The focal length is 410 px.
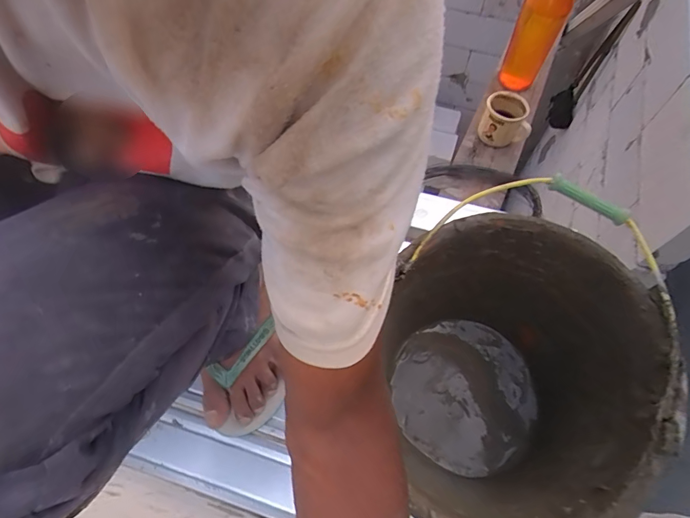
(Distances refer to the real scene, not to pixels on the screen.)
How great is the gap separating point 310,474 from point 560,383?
13.30 inches

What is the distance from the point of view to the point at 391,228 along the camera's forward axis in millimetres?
197

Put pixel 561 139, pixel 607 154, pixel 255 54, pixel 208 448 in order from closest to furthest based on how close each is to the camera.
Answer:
pixel 255 54
pixel 208 448
pixel 607 154
pixel 561 139

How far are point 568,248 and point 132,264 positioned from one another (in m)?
0.386

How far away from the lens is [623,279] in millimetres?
375

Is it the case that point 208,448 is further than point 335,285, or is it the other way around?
point 208,448

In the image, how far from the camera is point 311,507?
10.55 inches

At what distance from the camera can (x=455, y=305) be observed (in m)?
0.504

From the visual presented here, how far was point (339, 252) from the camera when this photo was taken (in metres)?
0.185

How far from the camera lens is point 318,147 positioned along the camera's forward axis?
5.99 inches

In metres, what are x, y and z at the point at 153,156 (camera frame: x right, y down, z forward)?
(-0.130, -0.069, 0.275)

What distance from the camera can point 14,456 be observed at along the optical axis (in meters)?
0.154

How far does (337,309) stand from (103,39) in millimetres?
142

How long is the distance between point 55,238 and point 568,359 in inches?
18.94

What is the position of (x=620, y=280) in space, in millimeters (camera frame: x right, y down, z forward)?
(257, 20, 379)

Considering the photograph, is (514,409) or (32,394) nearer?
(32,394)

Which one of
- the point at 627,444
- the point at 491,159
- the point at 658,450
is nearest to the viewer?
the point at 658,450

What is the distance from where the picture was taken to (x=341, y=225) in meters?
0.178

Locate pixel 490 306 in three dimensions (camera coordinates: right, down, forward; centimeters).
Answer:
(18.7, 6.1, 52.0)

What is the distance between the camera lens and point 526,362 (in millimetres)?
511

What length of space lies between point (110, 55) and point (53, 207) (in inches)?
4.59

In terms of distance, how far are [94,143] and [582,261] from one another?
43.1 centimetres

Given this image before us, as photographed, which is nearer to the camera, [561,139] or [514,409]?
[514,409]
